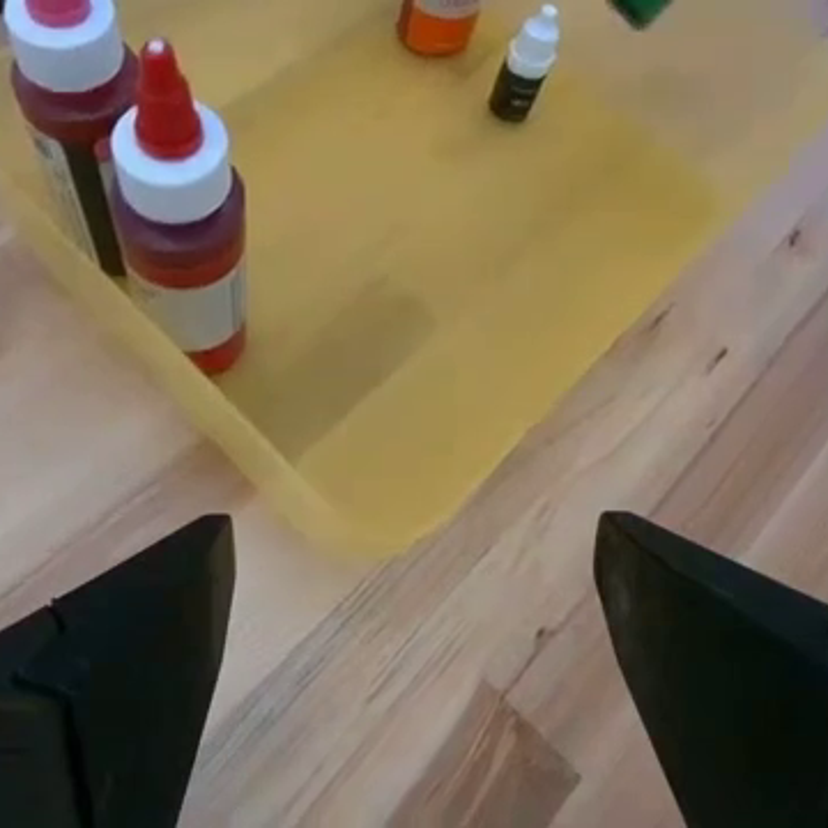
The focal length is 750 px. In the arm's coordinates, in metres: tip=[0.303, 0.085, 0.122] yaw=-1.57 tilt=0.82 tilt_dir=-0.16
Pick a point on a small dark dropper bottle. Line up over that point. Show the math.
Small dark dropper bottle: pixel (534, 47)
Going straight down, the gripper lands at: (317, 671)
Gap right in the image ~ 0.075 m
Gap up in the image ~ 0.228 m
Image right, in the arm's axes = (cos(yaw), sin(yaw)) = (cos(-1.57), sin(-1.57)) = (0.001, -1.000)
Image up, in the arm's axes = (-sin(yaw), cos(yaw)) = (1.000, 0.001)
Move = gap right * image right + gap up * image up = 0.075 * (0.001, -1.000) + 0.228 * (1.000, 0.001) = (0.228, -0.075) m
Goal = tip + move = (0.303, 0.085) + (0.228, -0.075) = (0.531, 0.010) m
Distance to move = sqrt(0.228**2 + (-0.075)**2) = 0.240 m
Already lined up (within 0.02 m)? 0.240 >= 0.02, so no
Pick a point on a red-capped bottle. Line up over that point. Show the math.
Red-capped bottle: pixel (180, 187)
Going straight down, the gripper lands at: (317, 671)
Gap right in the image ~ -0.044 m
Gap up in the image ~ 0.089 m
Image right, in the arm's axes = (cos(yaw), sin(yaw)) = (cos(-1.57), sin(-1.57)) = (0.001, -1.000)
Image up, in the arm's axes = (-sin(yaw), cos(yaw)) = (1.000, 0.001)
Move = gap right * image right + gap up * image up = -0.044 * (0.001, -1.000) + 0.089 * (1.000, 0.001) = (0.089, 0.044) m
Goal = tip + move = (0.303, 0.085) + (0.089, 0.044) = (0.392, 0.129) m
Distance to move = sqrt(0.089**2 + 0.044**2) = 0.099 m
Already lined up (within 0.02 m)? 0.099 >= 0.02, so no
